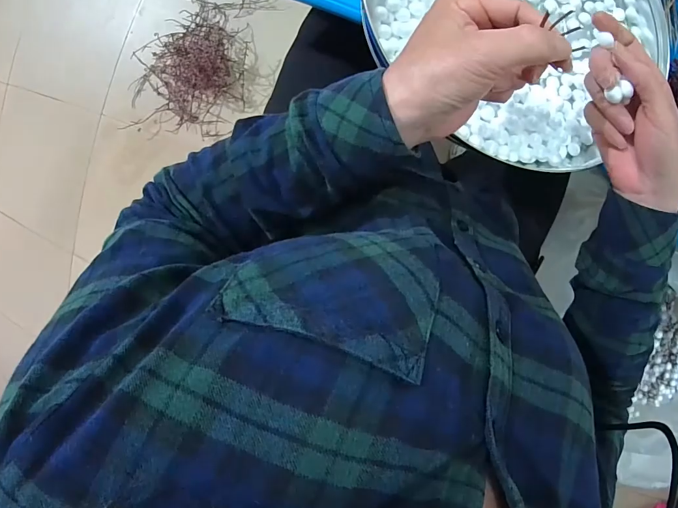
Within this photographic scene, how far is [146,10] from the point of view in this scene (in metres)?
0.863

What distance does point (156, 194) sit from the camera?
26.5cm

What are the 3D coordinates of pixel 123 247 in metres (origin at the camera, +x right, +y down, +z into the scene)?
(-0.132, -0.006, 0.222)

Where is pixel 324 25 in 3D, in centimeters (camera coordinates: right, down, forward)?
(-1.2, -28.7, 44.4)

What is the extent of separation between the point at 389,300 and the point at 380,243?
4.3 centimetres

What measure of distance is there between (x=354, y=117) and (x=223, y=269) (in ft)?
0.353

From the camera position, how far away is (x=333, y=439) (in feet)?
0.447

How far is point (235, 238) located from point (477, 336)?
0.571 feet

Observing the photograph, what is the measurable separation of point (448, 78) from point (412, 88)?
20mm

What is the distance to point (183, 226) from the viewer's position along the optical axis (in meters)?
0.254

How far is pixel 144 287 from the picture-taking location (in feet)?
0.607

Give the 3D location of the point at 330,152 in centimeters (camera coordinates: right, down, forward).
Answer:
(-0.4, -5.9, 22.8)

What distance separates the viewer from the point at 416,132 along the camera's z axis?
0.217 m

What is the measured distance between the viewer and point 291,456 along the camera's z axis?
13.0 centimetres

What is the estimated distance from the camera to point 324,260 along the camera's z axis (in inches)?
7.48

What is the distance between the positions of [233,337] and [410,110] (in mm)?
144

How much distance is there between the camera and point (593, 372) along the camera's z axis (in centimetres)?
29.3

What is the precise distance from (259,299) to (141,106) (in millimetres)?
1048
